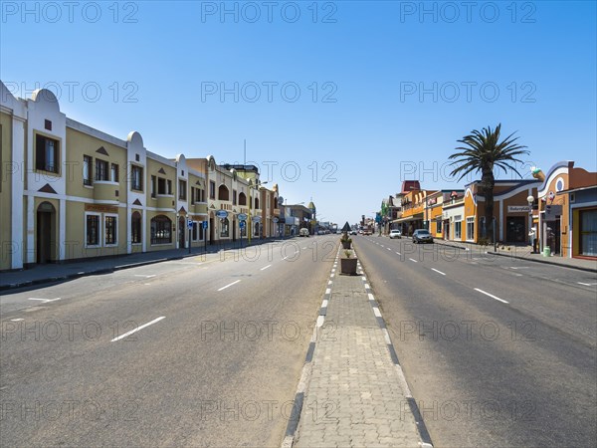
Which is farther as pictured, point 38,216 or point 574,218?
point 574,218

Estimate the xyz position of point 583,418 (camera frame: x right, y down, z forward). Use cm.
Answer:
(309, 211, 460)

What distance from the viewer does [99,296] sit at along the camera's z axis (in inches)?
507

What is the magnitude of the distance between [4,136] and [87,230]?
7489 mm

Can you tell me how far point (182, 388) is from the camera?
5.26m

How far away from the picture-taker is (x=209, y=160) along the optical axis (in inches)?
1826

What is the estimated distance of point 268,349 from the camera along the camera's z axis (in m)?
7.00

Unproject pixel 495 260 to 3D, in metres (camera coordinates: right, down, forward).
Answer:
(12.99, 2.40, 28.08)

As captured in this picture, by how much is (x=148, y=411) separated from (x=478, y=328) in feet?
21.7

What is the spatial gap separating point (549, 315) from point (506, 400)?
6172 mm

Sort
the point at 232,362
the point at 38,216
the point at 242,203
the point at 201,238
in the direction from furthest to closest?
the point at 242,203, the point at 201,238, the point at 38,216, the point at 232,362

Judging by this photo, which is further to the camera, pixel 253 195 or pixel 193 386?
pixel 253 195

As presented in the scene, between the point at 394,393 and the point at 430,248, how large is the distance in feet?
134

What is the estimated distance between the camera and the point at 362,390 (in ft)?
16.3

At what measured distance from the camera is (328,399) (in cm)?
471

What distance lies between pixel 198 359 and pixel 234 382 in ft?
3.89

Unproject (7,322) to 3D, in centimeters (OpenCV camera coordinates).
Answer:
(-632, 213, 923)

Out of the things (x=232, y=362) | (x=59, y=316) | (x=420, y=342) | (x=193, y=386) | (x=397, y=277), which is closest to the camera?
(x=193, y=386)

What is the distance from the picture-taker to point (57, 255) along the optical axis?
2234 cm

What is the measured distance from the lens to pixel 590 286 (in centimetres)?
1570

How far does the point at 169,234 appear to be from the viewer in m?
37.2

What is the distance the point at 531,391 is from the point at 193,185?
1596 inches

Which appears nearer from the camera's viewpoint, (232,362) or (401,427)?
(401,427)
